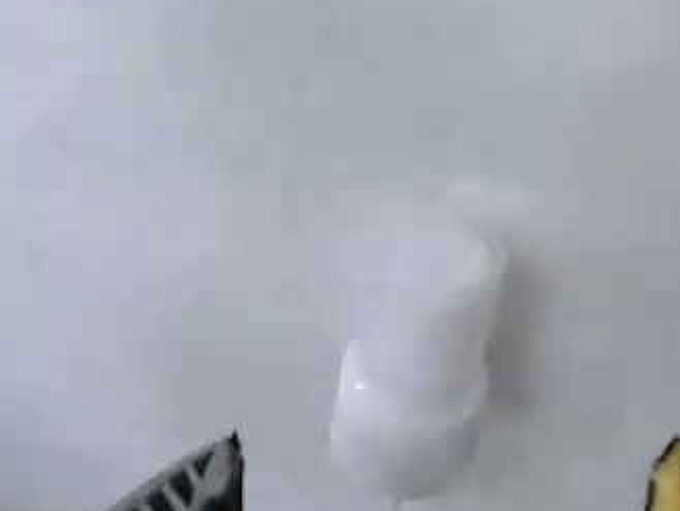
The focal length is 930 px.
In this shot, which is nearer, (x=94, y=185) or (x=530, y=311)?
(x=530, y=311)

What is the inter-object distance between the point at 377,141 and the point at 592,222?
1.28 inches

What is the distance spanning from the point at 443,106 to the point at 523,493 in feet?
0.32

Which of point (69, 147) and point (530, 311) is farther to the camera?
point (69, 147)

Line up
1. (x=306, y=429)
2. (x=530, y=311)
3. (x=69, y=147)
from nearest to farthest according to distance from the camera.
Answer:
(x=530, y=311)
(x=69, y=147)
(x=306, y=429)

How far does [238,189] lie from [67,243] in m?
0.06

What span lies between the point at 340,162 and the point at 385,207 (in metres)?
0.01

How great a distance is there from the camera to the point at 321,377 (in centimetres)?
19.0

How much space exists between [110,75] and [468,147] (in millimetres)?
63

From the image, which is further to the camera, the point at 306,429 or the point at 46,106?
the point at 306,429

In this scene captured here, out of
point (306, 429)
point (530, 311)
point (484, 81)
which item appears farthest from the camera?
point (306, 429)

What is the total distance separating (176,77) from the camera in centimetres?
14.6

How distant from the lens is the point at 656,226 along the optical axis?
122 mm

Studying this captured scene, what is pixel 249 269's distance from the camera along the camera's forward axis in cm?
17.3

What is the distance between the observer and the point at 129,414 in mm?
241

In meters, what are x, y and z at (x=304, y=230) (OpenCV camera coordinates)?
(-0.006, -0.004, 0.156)

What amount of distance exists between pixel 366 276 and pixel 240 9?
5.0cm

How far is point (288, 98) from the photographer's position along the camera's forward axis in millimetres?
136

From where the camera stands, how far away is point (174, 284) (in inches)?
7.44

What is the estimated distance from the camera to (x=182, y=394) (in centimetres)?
22.2

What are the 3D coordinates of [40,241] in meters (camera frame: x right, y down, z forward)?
(-0.063, -0.003, 0.200)

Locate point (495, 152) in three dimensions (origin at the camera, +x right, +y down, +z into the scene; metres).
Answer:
(0.021, -0.014, 0.125)

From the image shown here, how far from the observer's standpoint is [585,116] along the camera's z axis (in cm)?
11.5
